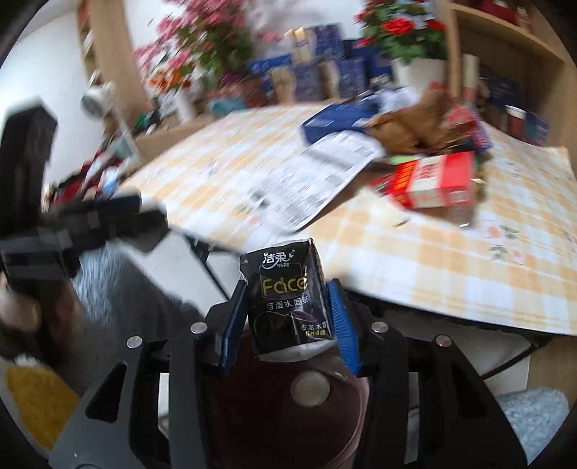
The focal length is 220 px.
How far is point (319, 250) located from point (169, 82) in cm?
131.3

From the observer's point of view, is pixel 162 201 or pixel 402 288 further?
pixel 162 201

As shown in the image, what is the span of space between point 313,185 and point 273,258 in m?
0.142

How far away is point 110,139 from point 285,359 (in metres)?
2.319

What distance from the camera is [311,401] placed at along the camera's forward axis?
0.380 m

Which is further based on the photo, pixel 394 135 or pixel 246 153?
pixel 246 153

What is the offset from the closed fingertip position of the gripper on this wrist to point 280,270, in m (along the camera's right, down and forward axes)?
(-0.006, -0.015, -0.007)

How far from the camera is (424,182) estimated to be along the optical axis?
176mm

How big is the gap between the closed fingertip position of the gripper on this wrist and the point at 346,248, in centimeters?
8.2

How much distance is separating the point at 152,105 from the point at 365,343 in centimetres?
207.6

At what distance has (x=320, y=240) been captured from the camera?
0.668ft

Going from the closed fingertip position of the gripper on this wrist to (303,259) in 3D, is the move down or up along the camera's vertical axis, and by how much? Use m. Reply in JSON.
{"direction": "up", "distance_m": 0.021}

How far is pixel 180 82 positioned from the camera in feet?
2.994

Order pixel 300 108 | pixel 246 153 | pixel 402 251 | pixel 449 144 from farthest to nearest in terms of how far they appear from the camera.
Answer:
pixel 300 108 > pixel 246 153 > pixel 449 144 > pixel 402 251

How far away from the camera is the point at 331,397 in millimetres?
381

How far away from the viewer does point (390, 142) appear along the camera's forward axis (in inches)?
9.75

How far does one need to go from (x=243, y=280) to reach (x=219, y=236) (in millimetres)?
123

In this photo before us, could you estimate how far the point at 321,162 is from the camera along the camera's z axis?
260mm

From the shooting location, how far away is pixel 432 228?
18.6 cm

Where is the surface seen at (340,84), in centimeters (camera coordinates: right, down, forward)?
(20.0, -57.0, 71.1)

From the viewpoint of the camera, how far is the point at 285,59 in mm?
778

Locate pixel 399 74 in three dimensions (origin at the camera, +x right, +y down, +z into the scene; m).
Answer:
(0.316, -0.450, 0.459)

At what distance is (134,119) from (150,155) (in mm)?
522

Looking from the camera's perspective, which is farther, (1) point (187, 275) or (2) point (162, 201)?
(1) point (187, 275)

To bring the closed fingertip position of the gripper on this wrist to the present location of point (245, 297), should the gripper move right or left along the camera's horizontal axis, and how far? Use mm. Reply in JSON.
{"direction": "left", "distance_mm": 23}

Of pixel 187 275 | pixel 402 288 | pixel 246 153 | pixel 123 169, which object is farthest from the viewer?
pixel 123 169

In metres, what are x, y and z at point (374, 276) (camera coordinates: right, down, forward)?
(0.067, 0.036, 0.165)
